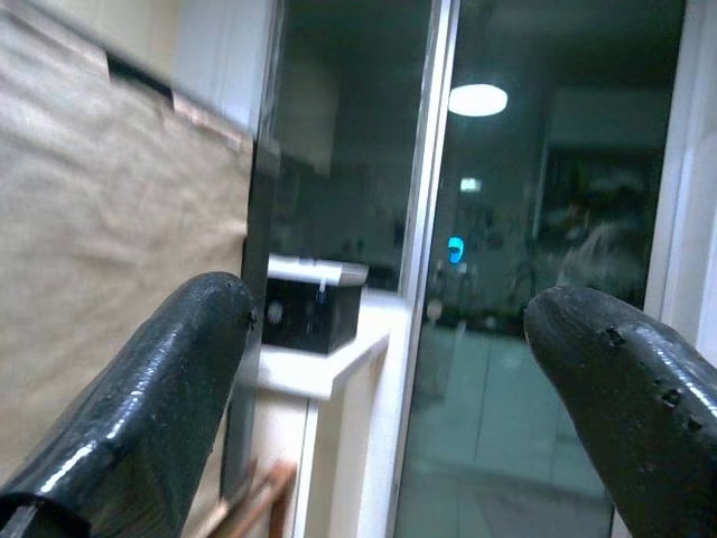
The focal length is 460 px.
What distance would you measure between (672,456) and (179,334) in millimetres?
74

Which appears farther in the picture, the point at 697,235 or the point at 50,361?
the point at 697,235

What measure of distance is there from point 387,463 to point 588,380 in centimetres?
110.6

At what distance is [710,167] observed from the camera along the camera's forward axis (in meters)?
0.93

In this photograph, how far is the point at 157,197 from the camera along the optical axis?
13.99 inches

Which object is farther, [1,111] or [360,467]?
[360,467]

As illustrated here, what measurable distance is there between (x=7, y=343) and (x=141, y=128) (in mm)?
170

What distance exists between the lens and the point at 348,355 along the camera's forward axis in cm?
81.5

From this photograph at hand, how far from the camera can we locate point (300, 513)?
69.9cm

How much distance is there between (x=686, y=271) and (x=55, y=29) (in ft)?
3.67

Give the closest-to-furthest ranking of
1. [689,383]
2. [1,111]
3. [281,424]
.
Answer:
[689,383] → [1,111] → [281,424]

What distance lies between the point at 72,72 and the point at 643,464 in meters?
0.34

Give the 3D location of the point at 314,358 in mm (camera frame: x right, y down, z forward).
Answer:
(-77, 169, 770)

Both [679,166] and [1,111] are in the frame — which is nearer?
[1,111]

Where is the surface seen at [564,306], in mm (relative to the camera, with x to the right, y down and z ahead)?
(40, 9, 87)

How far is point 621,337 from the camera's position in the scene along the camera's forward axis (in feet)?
0.23

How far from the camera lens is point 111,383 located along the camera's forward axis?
6.0 centimetres

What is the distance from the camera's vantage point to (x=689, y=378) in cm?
6.2

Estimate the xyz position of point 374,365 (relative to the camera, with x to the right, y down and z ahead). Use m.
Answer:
(0.036, 0.252, 1.064)

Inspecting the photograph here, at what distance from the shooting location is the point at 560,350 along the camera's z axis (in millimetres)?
86

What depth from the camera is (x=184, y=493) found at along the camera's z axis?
0.228ft

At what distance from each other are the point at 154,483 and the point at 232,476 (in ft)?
1.74

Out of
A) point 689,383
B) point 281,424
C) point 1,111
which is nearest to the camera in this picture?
point 689,383
